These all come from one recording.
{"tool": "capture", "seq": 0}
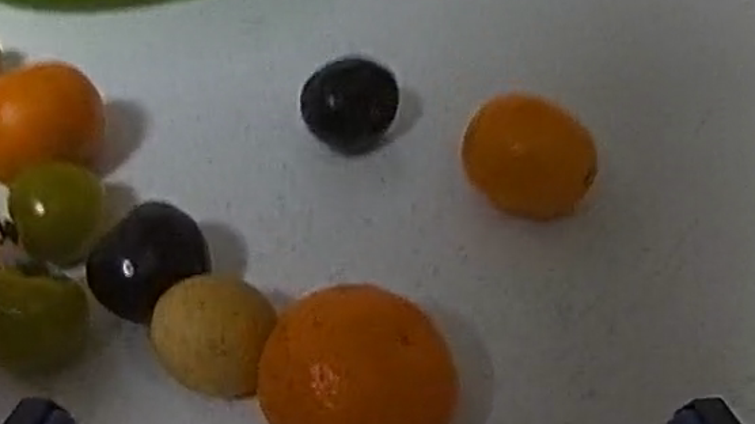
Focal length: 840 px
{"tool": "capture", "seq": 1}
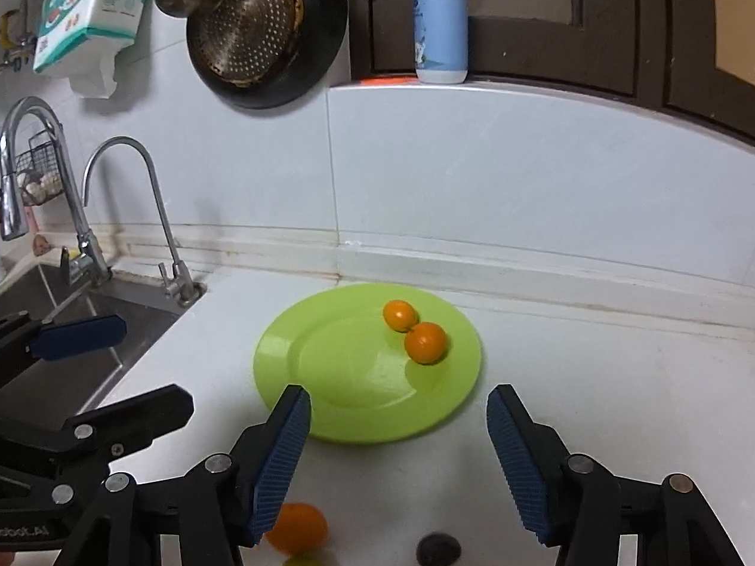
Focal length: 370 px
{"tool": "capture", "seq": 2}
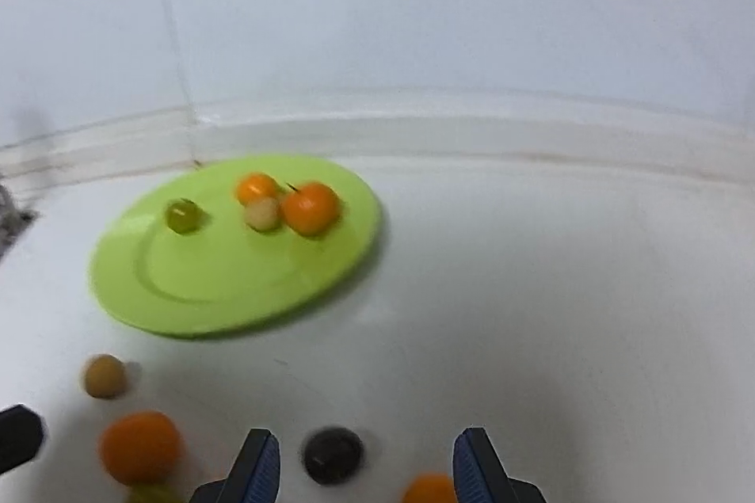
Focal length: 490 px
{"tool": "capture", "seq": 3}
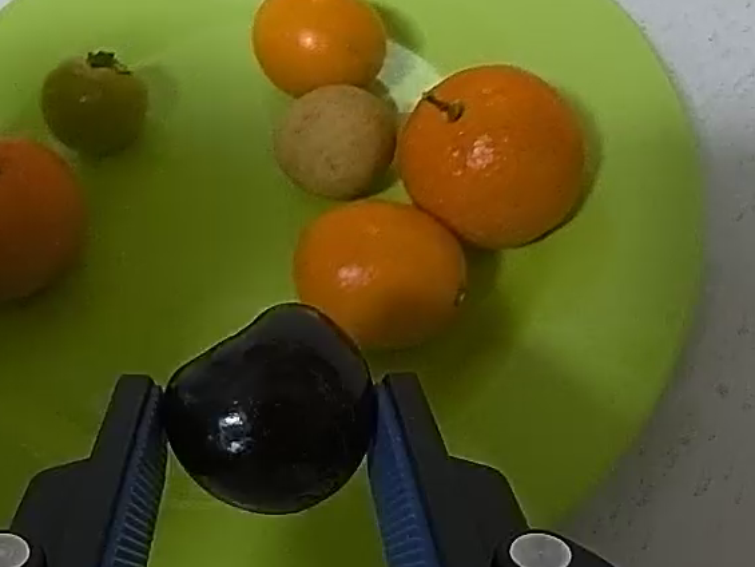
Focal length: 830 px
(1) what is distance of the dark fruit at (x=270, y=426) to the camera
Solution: Roughly 4 in
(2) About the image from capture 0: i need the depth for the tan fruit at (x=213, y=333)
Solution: Roughly 7 in
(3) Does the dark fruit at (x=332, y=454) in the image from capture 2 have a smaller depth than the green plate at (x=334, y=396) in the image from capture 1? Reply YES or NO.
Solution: YES
